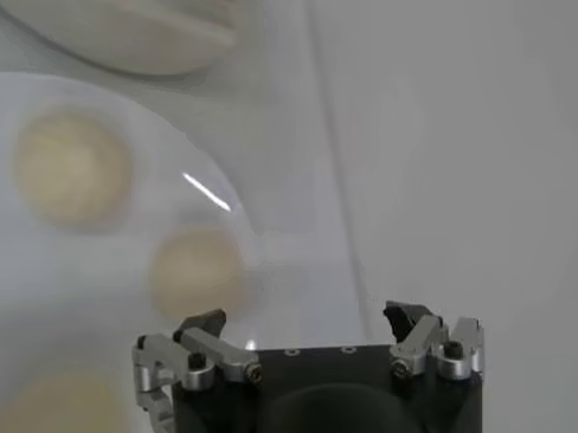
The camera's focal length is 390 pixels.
**I'm trying to tell which is farther from the camera, the spot at pixel (441, 398) or the spot at pixel (63, 56). Answer in a sentence.**
Between the spot at pixel (441, 398) and the spot at pixel (63, 56), the one lying at greater depth is the spot at pixel (63, 56).

**Need depth of the spot at pixel (474, 227) from the camera. Answer in a sentence.**
The camera sees the spot at pixel (474, 227) at a depth of 36cm.

**Where along the depth axis is the spot at pixel (470, 94), counting from the camera? Answer in a sentence.**
The distance from the camera to the spot at pixel (470, 94) is 37cm.

**What distance is there between the spot at pixel (546, 411) and the spot at pixel (149, 28)? Answer in a sentence.**
A string stretched from the spot at pixel (546, 411) to the spot at pixel (149, 28) would measure 41cm.

**Between the spot at pixel (257, 156) and the spot at pixel (149, 28), which is nearer the lens? Answer in a sentence.**
Of the spot at pixel (149, 28) and the spot at pixel (257, 156), the shallower in depth is the spot at pixel (149, 28).

**Checking: how far is the spot at pixel (546, 411) from my camera right now? Answer in a sentence.**
The distance between the lens and the spot at pixel (546, 411) is 30cm.

**Find the distance between the spot at pixel (441, 398) and the spot at pixel (63, 56). Answer in a sentence.**
The distance from the spot at pixel (441, 398) to the spot at pixel (63, 56) is 37cm.

